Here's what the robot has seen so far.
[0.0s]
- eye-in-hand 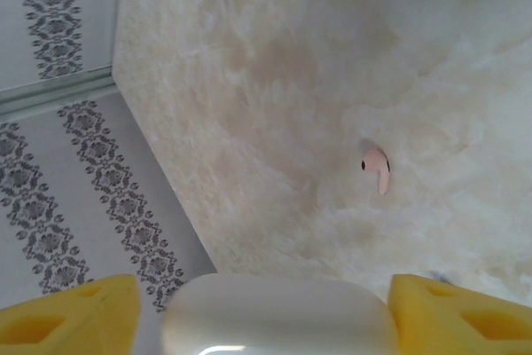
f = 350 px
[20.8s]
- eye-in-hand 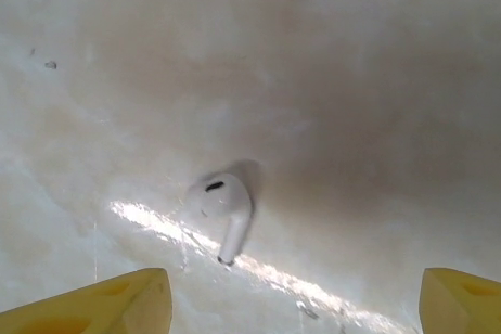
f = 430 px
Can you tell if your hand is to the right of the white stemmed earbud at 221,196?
yep
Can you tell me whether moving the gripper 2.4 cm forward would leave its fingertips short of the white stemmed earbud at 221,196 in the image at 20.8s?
yep
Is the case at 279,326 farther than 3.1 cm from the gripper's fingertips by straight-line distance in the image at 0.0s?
nope
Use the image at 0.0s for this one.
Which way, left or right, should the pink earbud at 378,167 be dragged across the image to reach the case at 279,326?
left
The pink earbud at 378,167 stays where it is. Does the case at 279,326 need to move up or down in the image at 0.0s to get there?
up
